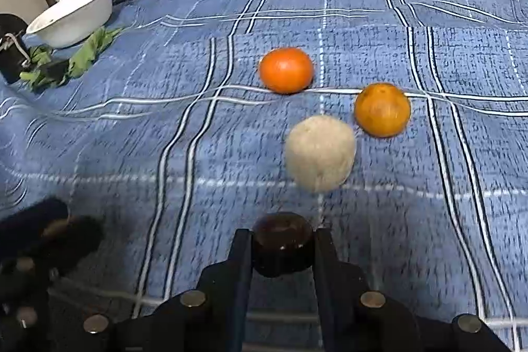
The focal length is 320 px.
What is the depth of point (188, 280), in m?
0.137
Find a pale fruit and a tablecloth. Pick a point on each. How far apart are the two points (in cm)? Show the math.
Pale fruit: at (320, 152), depth ~ 14.4 cm
Tablecloth: at (517, 138), depth ~ 16.1 cm
Difference in the image plane ~ 13.2 cm
Depth difference = 16.1 - 14.4 = 1.7 cm
Total distance = sqrt(difference in the image plane**2 + depth difference**2) = sqrt(13.2**2 + 1.7**2) = 13.3 cm
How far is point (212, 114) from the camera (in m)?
0.208
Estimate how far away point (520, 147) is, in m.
0.156
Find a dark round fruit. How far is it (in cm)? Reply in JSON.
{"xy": [282, 242], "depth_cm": 11.1}
